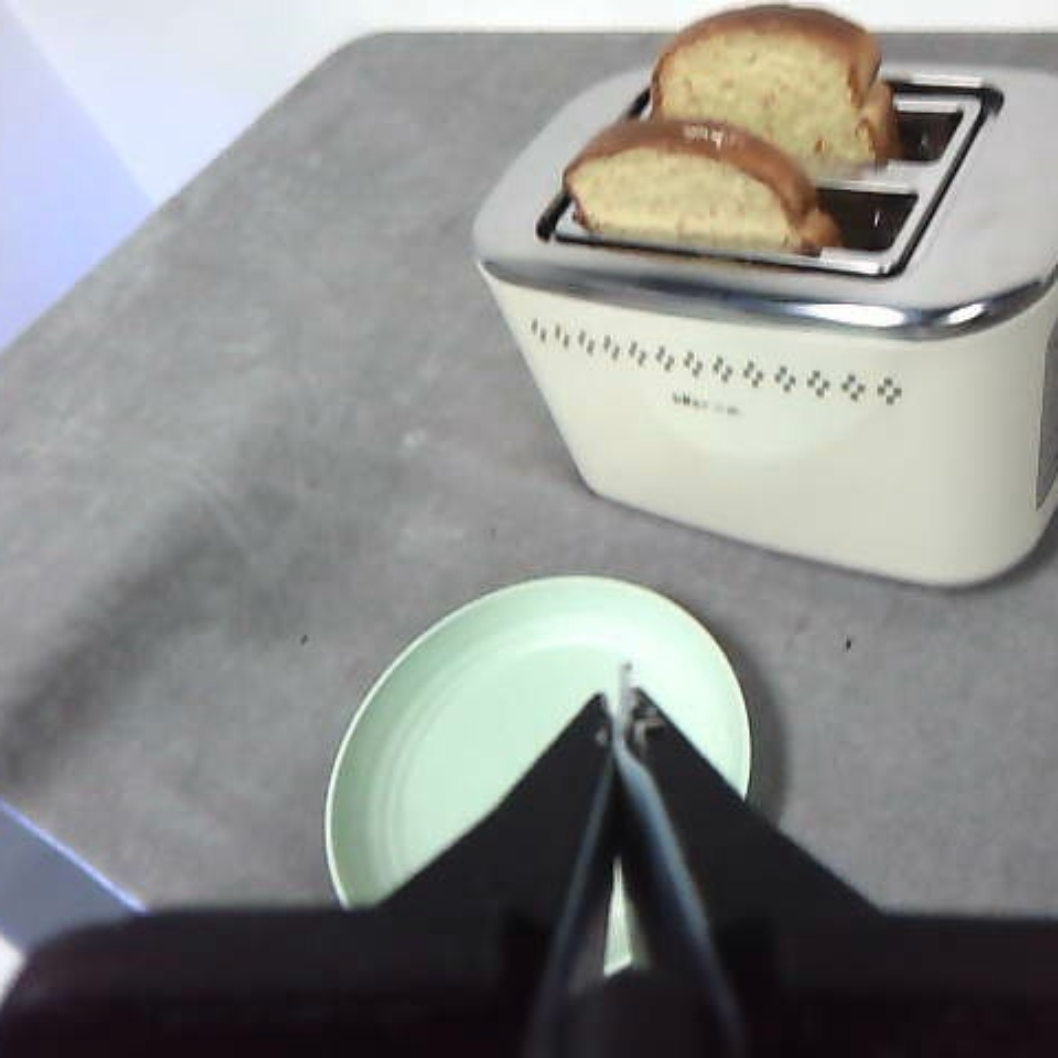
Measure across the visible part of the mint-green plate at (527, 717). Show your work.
True size ~ 19.6 cm
Edge pixels: (330, 776), (728, 660)
Apparent size = sqrt((728 - 330)**2 + (776 - 660)**2) = 415 px
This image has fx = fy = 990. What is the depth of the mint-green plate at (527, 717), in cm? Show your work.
Depth = focal length * true size / apparent size = 990 * 19.6 / 415 = 46.8 cm
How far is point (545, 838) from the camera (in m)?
0.091
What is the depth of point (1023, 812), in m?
0.401
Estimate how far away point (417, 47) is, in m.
0.997
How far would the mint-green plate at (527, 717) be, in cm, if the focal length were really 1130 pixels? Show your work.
Depth = focal length * true size / apparent size = 1130 * 19.6 / 415 = 53.4 cm
